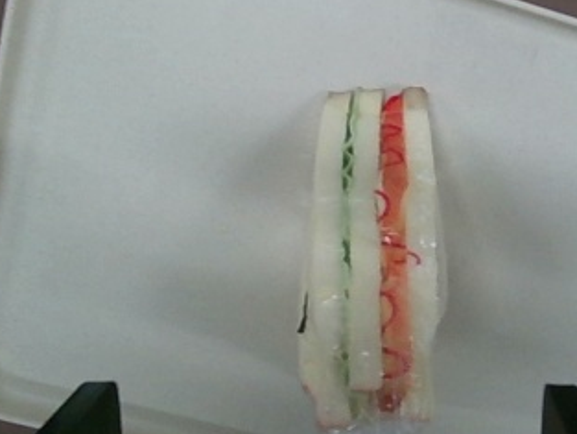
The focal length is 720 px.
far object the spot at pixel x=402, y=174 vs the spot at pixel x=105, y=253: The spot at pixel x=105, y=253
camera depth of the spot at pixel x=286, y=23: 32 cm
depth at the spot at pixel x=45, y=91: 34 cm
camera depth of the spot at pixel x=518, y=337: 36 cm
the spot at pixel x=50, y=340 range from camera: 38 cm
